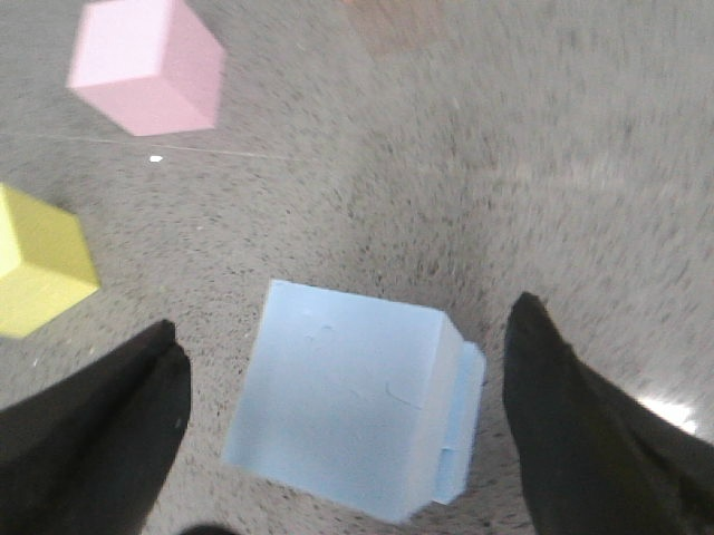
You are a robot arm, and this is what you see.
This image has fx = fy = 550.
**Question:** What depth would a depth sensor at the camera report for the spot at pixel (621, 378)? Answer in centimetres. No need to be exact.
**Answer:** I'd say 25cm.

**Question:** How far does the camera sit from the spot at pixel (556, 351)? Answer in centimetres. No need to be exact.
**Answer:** 9cm or so.

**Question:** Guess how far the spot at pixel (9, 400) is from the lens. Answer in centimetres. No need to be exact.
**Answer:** About 34cm.

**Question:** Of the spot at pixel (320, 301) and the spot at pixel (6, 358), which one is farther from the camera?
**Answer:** Looks like the spot at pixel (6, 358).

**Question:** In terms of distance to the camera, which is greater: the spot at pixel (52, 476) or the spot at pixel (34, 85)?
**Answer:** The spot at pixel (34, 85) sits farther back.

